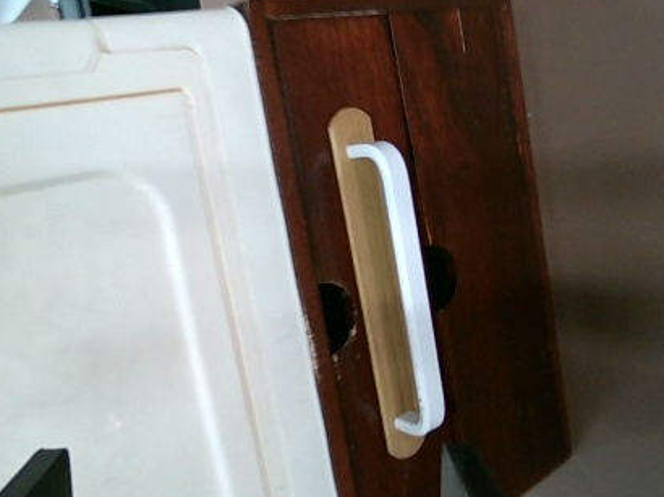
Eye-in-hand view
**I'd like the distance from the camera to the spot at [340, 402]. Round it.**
It's about 14 in away.

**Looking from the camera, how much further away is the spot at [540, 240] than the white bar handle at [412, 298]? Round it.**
By about 4 in.

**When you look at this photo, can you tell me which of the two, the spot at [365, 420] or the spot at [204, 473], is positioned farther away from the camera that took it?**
The spot at [365, 420] is the farther one.

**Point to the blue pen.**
I don't see the blue pen anywhere in the frame.

